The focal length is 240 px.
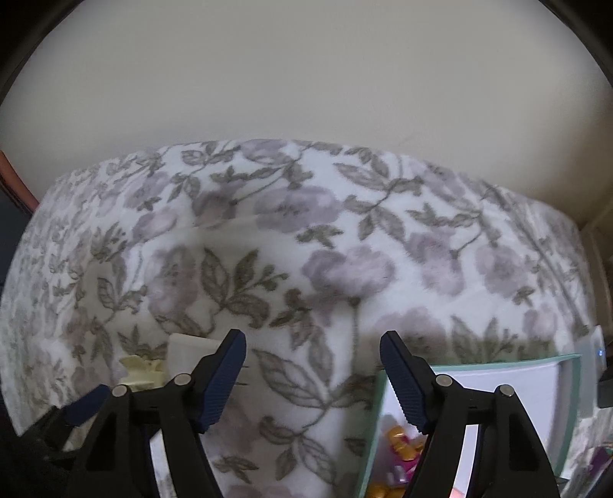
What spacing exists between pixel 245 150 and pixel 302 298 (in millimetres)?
196

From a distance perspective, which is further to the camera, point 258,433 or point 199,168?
point 199,168

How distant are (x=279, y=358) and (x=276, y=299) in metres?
0.044

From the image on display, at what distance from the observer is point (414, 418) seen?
0.217 ft

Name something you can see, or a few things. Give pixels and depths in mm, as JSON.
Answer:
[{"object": "plain cream wall", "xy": [307, 77], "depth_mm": 192}, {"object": "clip", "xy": [140, 374], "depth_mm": 127}, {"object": "adapter", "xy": [190, 347], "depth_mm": 134}]

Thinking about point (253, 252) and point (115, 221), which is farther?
point (115, 221)

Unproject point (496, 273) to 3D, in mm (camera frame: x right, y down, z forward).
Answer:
(174, 3, 172)

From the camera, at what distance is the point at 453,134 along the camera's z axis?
0.209 meters

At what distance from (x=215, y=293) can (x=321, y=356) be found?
0.094m

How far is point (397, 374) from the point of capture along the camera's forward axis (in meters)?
0.088

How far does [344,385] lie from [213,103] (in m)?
0.339

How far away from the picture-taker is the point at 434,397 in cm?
6.5

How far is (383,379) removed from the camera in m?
0.124

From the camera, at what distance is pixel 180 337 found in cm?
13.8

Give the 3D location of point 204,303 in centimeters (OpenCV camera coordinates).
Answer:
(-8.4, 2.6, 17.3)

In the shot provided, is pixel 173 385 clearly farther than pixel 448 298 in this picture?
No

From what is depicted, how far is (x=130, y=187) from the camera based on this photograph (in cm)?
24.6

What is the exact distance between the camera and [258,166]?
23.6 cm
